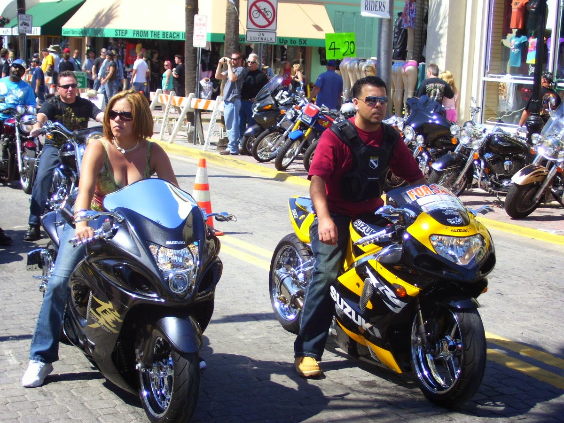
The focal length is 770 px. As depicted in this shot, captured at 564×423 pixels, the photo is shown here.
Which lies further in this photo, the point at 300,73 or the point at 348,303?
the point at 300,73

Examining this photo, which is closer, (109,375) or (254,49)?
(109,375)

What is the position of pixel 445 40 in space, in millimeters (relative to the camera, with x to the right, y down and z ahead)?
(3678, -3858, 17312)

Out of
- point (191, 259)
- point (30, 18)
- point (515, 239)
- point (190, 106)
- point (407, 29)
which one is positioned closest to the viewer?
point (191, 259)

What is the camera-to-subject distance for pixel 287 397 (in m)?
4.62

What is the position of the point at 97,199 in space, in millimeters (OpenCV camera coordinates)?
(-1138, -74, 4754)

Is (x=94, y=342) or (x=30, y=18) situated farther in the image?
(x=30, y=18)

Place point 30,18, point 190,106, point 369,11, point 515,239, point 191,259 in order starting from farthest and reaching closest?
point 30,18 > point 190,106 > point 369,11 > point 515,239 > point 191,259

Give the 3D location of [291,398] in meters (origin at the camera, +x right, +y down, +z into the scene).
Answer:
(0.06, 1.12, 4.62)

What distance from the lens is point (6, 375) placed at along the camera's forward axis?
4824 millimetres

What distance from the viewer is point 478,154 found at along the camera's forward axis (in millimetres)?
11617

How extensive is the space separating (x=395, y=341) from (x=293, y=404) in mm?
710

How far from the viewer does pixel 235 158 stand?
15.8 m

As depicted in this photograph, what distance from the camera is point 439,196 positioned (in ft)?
14.5

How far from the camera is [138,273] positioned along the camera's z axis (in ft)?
12.8

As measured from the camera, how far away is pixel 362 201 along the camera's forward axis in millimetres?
4941

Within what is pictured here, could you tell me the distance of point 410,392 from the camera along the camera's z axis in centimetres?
477

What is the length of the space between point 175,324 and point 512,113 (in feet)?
47.6

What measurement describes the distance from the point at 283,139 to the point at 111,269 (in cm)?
1092

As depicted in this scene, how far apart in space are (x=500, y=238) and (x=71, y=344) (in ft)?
20.9

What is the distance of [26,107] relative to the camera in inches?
442

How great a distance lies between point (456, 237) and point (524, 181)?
666cm

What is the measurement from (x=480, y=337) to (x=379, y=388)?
0.91m
